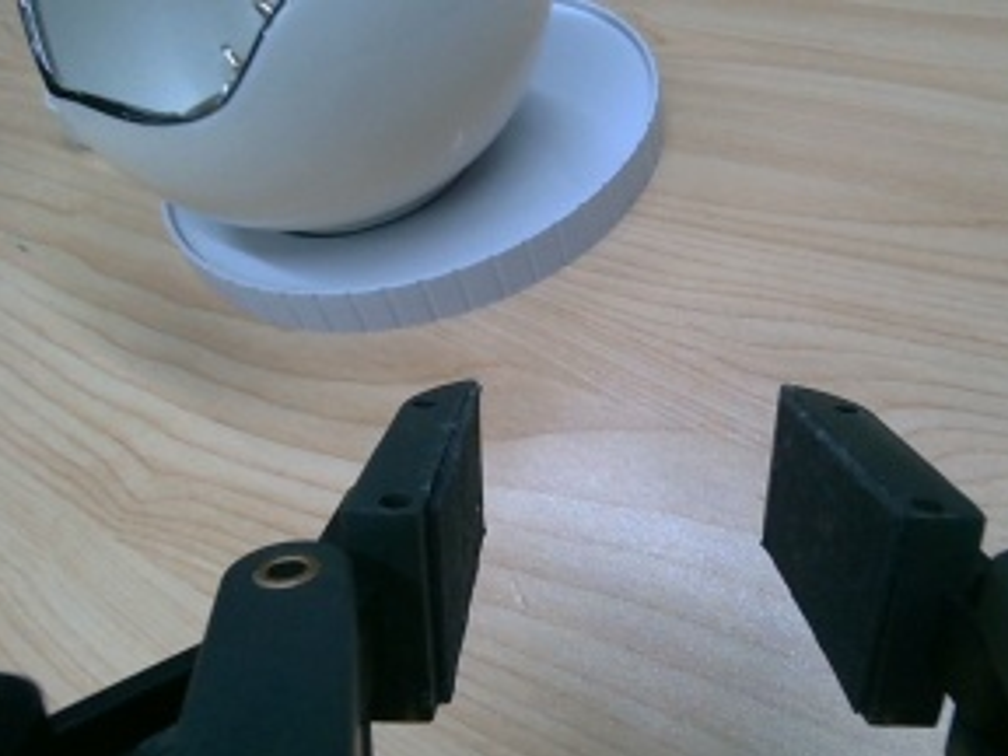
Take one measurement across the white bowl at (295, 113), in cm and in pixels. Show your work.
Actual size ≈ 10.6 cm
Edge pixels: (61, 115), (509, 115)
Size in pixels = 509 - 61 = 448 px
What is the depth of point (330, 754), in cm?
5.0
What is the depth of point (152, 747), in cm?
6.3
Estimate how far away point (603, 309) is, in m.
0.208
